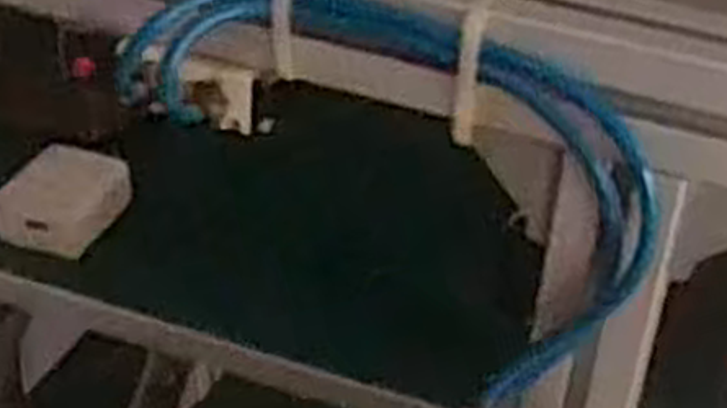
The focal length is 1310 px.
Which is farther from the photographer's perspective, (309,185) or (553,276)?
(309,185)

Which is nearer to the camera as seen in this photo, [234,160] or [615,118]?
[615,118]

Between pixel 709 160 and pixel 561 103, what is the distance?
5.0 cm

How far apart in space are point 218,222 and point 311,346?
0.290 ft

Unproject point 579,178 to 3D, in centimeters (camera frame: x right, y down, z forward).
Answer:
(7.0, -0.8, 42.0)

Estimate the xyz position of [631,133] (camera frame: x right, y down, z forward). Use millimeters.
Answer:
(84, -22, 405)

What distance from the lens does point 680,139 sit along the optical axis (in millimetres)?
404

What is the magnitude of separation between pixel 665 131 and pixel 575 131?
0.091 feet

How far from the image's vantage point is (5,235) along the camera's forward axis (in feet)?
2.072

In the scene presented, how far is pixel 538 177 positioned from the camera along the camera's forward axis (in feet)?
1.403

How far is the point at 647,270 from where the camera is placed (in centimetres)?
42.5

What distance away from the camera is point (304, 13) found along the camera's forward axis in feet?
1.405

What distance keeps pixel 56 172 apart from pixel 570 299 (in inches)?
11.72

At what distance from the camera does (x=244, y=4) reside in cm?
43.2

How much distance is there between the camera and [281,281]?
0.730m

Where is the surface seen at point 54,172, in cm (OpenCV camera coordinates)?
(-14.9, -1.5, 63.7)

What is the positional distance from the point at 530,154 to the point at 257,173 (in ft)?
1.042

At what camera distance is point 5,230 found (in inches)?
24.86

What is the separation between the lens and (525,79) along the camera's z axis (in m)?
0.408

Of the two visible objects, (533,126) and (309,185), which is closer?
(533,126)

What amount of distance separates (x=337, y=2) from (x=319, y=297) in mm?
334
